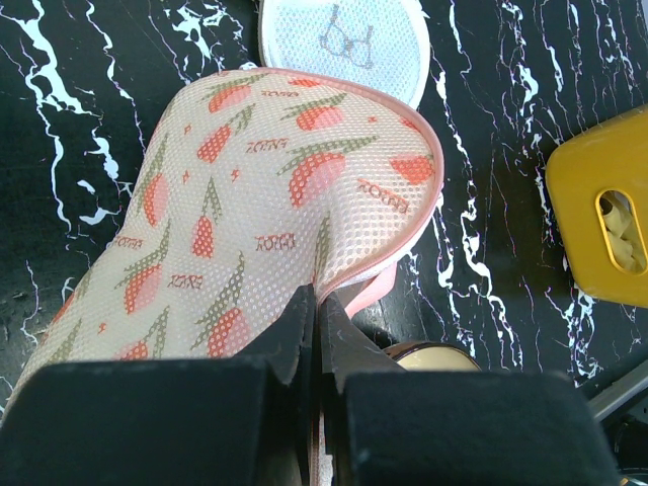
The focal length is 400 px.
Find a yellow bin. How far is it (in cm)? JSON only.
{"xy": [597, 172], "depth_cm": 37.2}
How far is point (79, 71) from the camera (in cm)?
25.8
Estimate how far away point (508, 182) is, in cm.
41.4
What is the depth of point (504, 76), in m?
0.419
